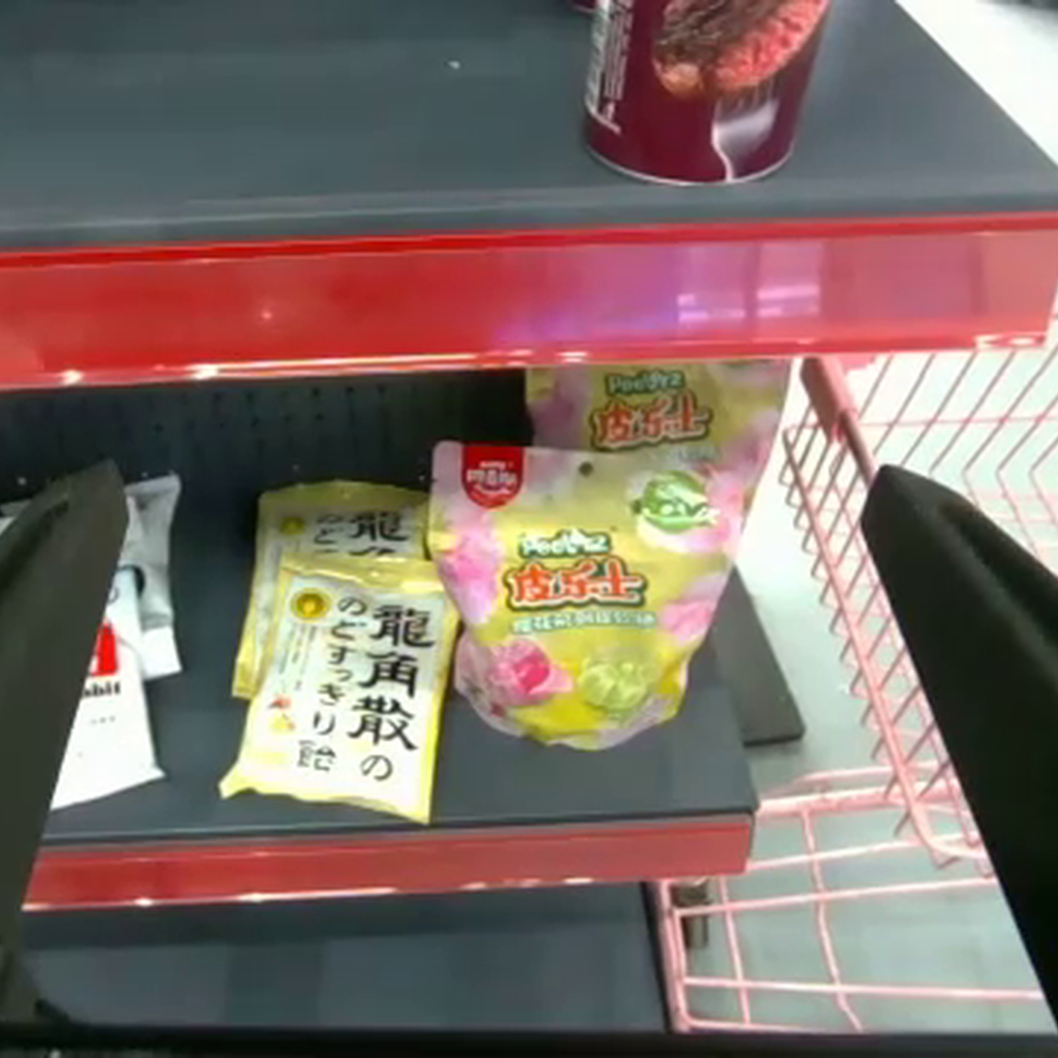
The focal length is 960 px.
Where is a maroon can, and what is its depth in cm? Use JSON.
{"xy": [697, 86], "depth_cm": 26.2}
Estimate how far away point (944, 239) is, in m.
0.282
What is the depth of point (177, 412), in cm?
73.5
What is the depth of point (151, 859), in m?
0.594
